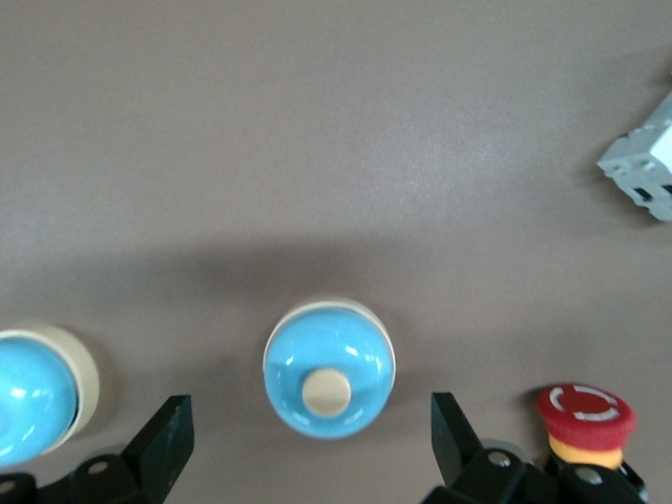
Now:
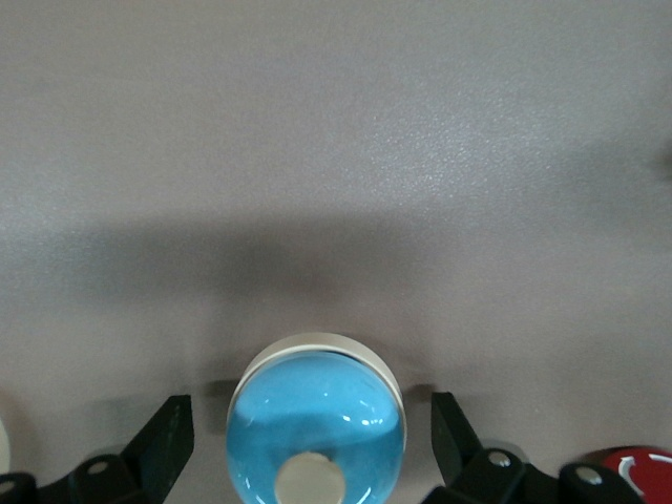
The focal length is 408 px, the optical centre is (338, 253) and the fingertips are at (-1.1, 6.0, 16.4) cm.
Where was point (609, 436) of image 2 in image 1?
[546, 376]
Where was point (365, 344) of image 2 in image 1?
[367, 307]
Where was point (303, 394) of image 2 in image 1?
[320, 336]
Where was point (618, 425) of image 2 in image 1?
[553, 369]
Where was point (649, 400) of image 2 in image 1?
[577, 349]
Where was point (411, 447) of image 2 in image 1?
[400, 391]
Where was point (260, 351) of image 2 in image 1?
[285, 313]
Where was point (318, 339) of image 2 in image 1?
[331, 299]
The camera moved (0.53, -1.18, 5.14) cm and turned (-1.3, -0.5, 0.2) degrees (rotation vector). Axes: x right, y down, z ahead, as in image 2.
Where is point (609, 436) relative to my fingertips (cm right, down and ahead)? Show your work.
Match in image 1: (546, 376)
Lens distortion: small
Without the rotation = (546, 376) rotated by (1.3, 0.5, -0.2) degrees = (550, 366)
Parallax in y = 366 - 436 = -70 px
Pixels from centre = 366 - 253 = 113 px
Depth = (focal length * move down - pixels from centre * move ahead) / parallax = (408 * (-1.18) - 113 * 5.14) / (-70) = (-481.44 - 580.82) / (-70) = -1062.26 / (-70) = 15.2 cm
Right of the camera ~ 10.3 cm
Down from the camera ~ 6.9 cm
Offset = (right, down, depth) - fingertips = (10.3, 6.9, 15.2) - (-1.1, 6.0, 16.4) = (11.4, 0.9, -1.2) cm
Between the fingers? no
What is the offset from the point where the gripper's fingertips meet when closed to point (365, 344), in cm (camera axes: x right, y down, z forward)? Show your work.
Match in image 1: (367, 307)
Lens distortion: small
Without the rotation = (367, 307) rotated by (1.3, 0.5, -0.2) degrees = (371, 298)
Parallax in y = 298 - 344 = -46 px
Pixels from centre = 298 - 253 = 45 px
Depth = (focal length * move down - pixels from centre * move ahead) / parallax = (408 * (-1.18) - 45 * 5.14) / (-46) = (-481.44 - 231.3) / (-46) = -712.74 / (-46) = 15.5 cm
Right of the camera = (x - centre x) * depth / focal length = (365 - 338) * 15.5 / 408 = 1.0 cm
Down from the camera = (y - centre y) * depth / focal length = (344 - 253) * 15.5 / 408 = 3.5 cm
Offset = (right, down, depth) - fingertips = (1.0, 3.5, 15.5) - (-1.1, 6.0, 16.4) = (2.1, -2.5, -0.9) cm
Between the fingers? no
